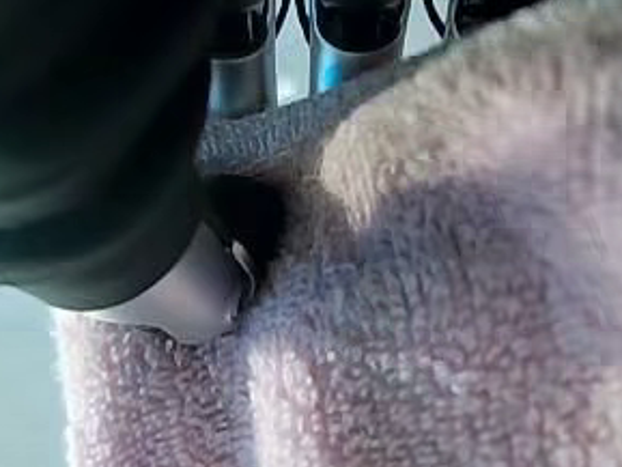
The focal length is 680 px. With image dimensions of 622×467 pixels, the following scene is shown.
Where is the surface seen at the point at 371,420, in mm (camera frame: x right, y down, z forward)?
(8, 26, 91)

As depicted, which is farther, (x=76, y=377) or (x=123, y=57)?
(x=76, y=377)

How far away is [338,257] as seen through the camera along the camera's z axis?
3.56 inches

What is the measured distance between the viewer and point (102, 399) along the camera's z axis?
0.308ft

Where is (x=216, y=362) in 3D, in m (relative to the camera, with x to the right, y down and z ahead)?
(-0.013, 0.018, 0.091)

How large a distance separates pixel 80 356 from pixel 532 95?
0.228 feet

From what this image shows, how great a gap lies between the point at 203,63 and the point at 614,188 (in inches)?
2.00

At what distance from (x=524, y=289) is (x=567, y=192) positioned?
1.3cm

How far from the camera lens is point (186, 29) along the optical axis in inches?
2.60

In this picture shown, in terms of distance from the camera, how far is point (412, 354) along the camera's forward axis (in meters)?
0.091

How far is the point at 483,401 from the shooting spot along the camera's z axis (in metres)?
0.092

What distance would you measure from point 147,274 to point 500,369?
0.049m

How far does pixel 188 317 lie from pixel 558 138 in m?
0.051

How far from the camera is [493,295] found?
0.091 meters

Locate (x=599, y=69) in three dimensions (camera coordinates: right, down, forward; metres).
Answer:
(0.034, -0.019, 0.086)

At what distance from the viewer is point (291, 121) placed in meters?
0.098

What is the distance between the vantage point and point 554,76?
3.46 inches

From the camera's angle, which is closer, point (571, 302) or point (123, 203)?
point (123, 203)

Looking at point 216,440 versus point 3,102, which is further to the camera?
point 216,440

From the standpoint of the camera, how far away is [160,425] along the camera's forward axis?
93 mm

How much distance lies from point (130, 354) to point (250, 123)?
1.46 inches
